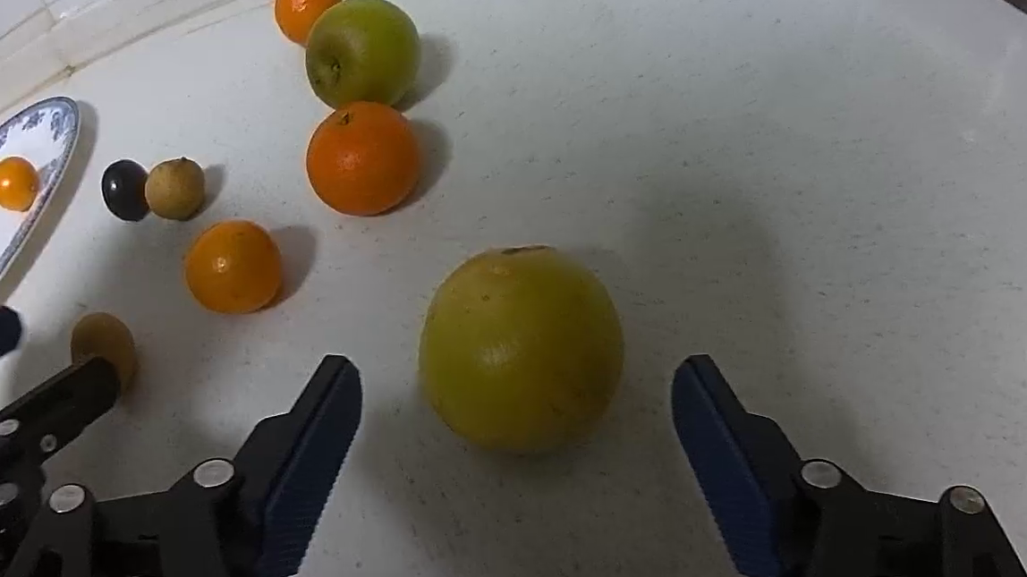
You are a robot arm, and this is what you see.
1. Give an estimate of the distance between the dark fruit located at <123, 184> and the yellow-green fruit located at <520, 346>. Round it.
20 cm
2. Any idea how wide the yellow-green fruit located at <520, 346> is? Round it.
4 cm
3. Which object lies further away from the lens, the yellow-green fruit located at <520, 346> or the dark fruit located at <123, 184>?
the dark fruit
